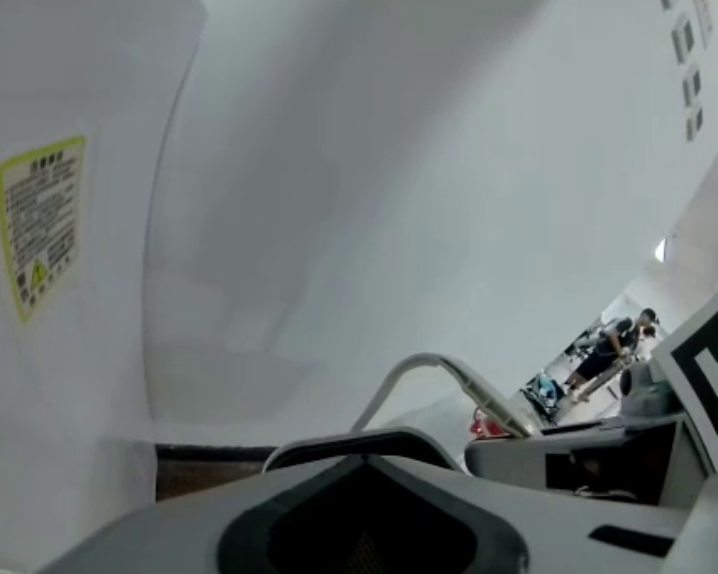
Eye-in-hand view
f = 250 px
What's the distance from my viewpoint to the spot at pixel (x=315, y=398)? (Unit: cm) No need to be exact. 50 centimetres
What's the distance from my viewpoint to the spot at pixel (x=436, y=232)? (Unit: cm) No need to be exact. 35 centimetres
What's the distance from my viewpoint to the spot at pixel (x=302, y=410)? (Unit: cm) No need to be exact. 51 centimetres
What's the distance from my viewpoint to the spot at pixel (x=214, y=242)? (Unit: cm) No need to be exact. 26 centimetres
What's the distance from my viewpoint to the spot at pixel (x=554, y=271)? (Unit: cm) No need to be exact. 49 centimetres
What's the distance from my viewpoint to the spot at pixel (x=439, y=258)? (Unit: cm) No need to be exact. 38 centimetres
